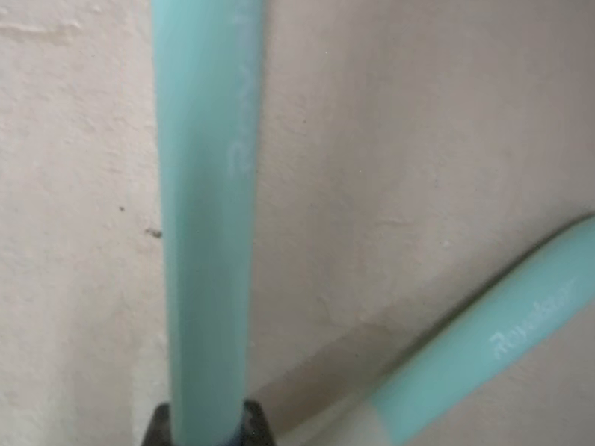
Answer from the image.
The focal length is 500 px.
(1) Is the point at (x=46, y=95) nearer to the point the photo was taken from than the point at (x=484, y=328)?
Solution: Yes
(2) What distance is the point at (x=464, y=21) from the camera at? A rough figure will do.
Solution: That's 15 centimetres.
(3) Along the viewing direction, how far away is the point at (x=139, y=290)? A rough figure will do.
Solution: 11 centimetres from the camera.
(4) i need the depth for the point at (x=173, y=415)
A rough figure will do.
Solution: I'd say 8 centimetres.
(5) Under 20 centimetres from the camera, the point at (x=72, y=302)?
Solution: Yes
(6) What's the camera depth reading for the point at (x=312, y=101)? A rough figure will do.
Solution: I'd say 13 centimetres.
